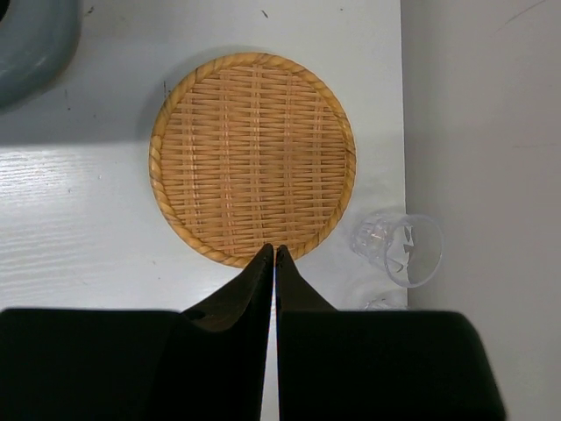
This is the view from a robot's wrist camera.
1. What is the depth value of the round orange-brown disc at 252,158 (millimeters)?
290 millimetres
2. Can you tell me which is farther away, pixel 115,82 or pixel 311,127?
pixel 311,127
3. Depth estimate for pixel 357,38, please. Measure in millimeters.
327 millimetres
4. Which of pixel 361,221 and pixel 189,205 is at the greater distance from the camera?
pixel 361,221
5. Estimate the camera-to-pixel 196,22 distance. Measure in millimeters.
274 millimetres
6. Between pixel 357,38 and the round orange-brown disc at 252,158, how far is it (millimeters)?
158 millimetres
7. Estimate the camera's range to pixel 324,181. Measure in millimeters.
312 millimetres
